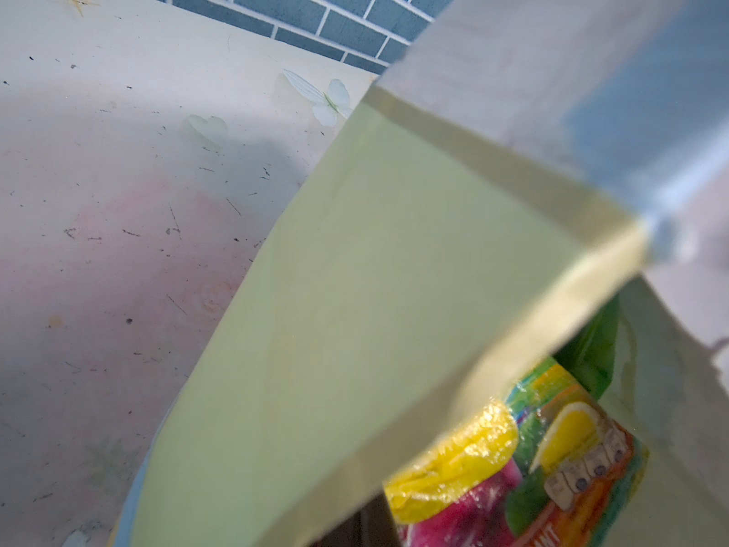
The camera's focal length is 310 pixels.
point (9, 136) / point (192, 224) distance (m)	0.111
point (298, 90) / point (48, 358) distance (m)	0.355
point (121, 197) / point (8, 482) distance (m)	0.165
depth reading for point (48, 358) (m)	0.157
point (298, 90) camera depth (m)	0.393
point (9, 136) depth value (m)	0.196
